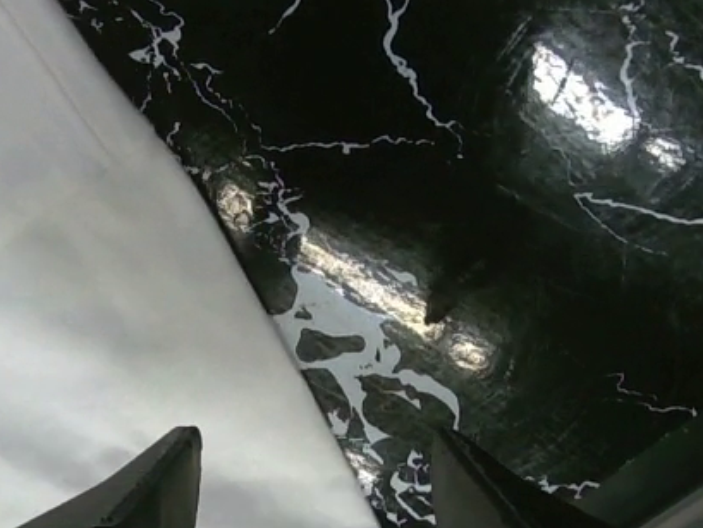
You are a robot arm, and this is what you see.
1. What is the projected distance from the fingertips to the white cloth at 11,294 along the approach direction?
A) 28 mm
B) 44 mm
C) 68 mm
B) 44 mm
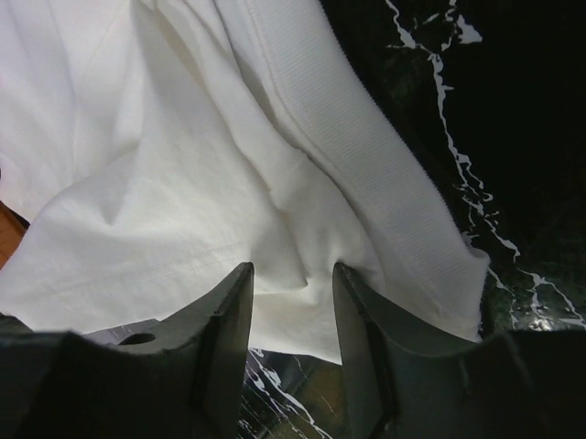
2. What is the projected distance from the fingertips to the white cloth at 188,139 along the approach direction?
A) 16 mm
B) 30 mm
B) 30 mm
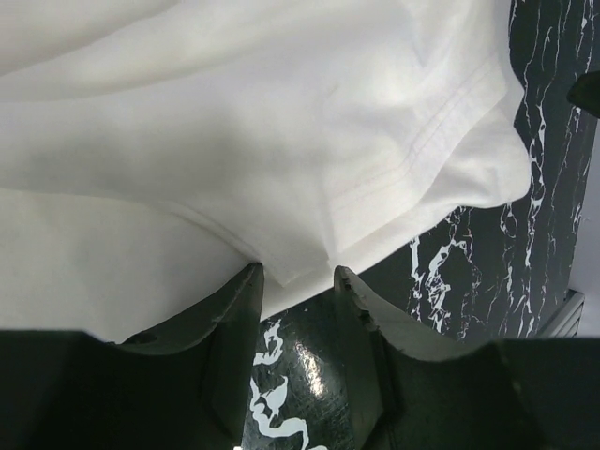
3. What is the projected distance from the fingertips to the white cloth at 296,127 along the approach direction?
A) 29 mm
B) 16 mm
A) 29 mm
